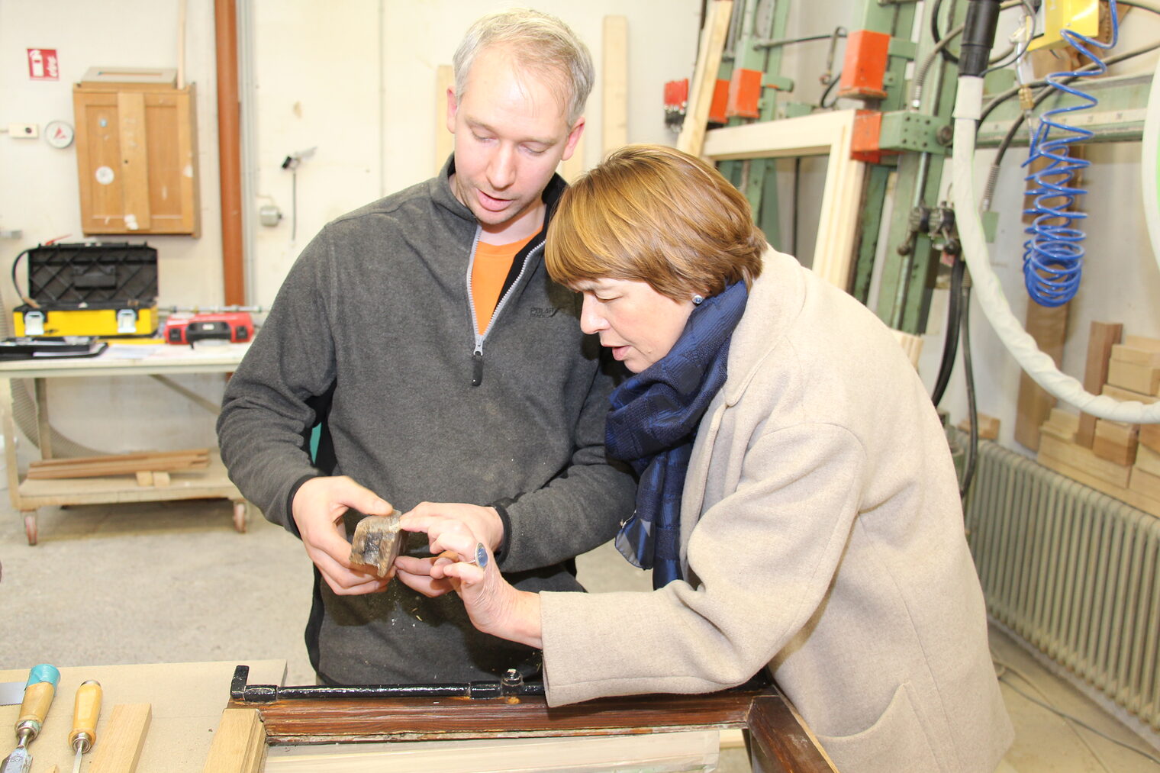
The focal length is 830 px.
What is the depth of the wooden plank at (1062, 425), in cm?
263.9
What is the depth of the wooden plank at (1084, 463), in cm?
252.0
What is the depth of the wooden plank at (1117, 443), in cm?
238.5
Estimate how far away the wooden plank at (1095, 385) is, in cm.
248.2
